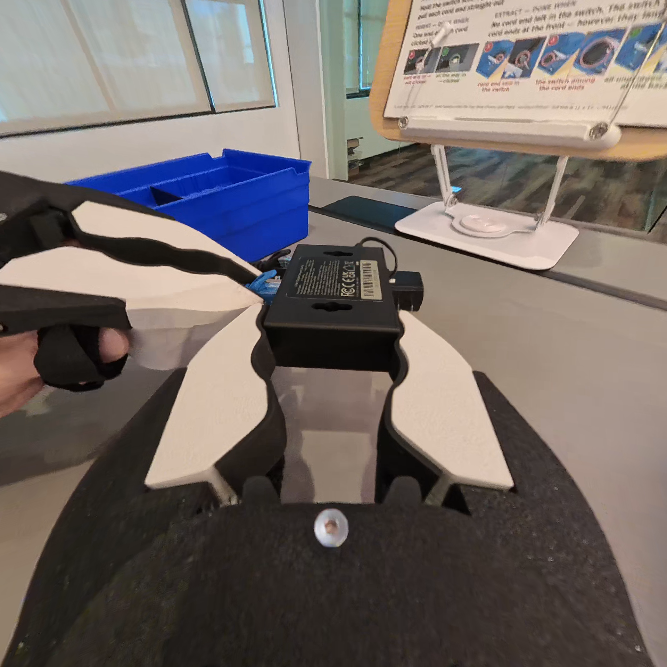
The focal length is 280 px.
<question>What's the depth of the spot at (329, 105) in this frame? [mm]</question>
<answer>Maybe 3043 mm.</answer>
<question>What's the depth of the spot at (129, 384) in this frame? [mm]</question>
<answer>Roughly 238 mm.</answer>
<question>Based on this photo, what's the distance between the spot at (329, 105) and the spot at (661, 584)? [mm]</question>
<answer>My estimate is 3905 mm.</answer>
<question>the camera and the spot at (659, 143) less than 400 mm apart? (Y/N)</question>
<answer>Y</answer>
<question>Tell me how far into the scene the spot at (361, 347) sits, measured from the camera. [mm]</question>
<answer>112 mm.</answer>
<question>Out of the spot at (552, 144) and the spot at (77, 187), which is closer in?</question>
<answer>That would be the spot at (77, 187).</answer>
